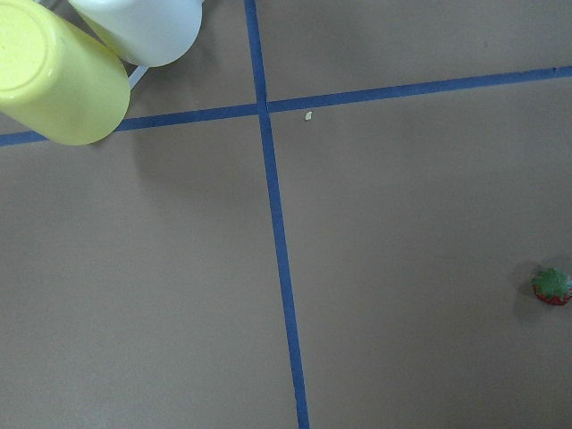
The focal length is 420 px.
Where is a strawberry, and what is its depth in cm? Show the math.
Position in the image: (550, 283)
Endpoints: (551, 268), (551, 304)
Apparent size = 304 − 268 = 36 px
Physical size ≈ 3.0 cm
Distance = focal length × physical size ÷ apparent size = 420 × 3.0 ÷ 36 = 35.0 cm
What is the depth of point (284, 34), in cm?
36.4
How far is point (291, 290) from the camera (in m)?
0.369
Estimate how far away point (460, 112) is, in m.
0.370
